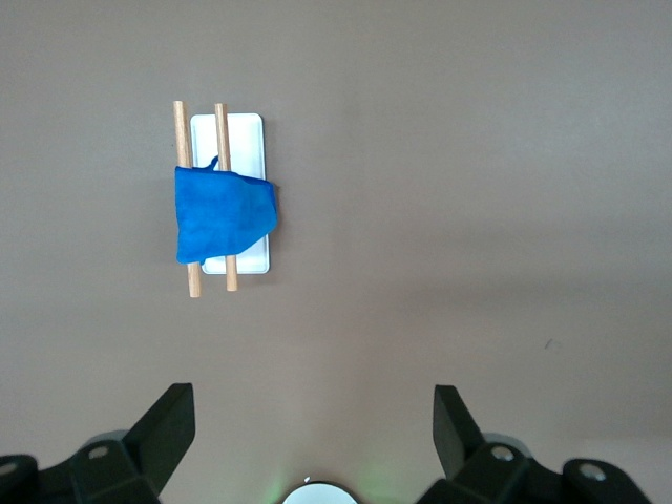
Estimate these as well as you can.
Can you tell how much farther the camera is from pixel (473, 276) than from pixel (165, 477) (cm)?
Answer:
Roughly 50.8cm
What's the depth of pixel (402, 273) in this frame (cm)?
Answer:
Roughly 63.7cm
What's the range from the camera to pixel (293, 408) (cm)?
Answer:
Roughly 68.7cm
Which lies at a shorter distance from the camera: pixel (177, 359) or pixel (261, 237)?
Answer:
Pixel (261, 237)
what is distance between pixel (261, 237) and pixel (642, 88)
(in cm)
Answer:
Roughly 58.1cm
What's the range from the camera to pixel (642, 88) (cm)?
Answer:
Roughly 57.7cm
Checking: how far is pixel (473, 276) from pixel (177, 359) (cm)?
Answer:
Roughly 50.0cm
